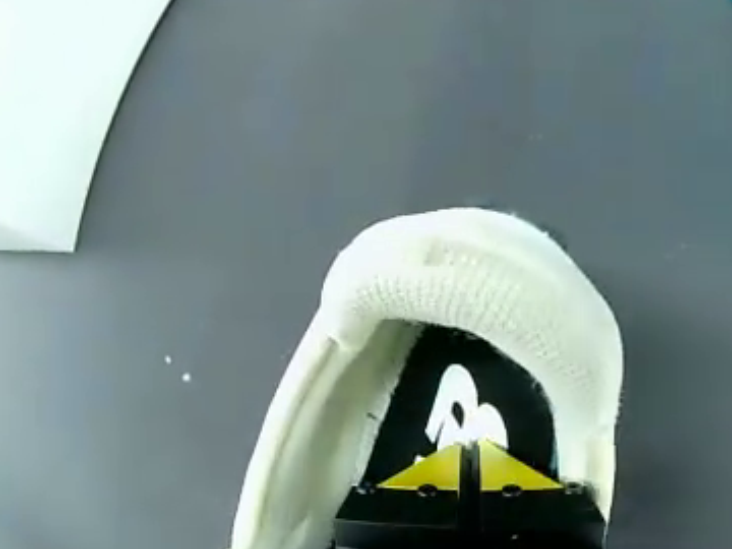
What distance separates the padded heel collar seen at (474, 285) from the camera?

Around 3.7 inches.

What is the distance between point (562, 224) and the padded heel collar seen at (474, 285), measured point to point?

Around 3.5 inches.

how far away is point (641, 460) from the camera in this shot

Around 5.2 inches.

Who's farther from the camera here, point (163, 210) or point (562, 224)?

Point (163, 210).

Calculate the distance from point (590, 413) to point (163, 210).

Around 8.6 inches.

depth check: point (423, 468) vs point (242, 123), which is farther

Point (242, 123).

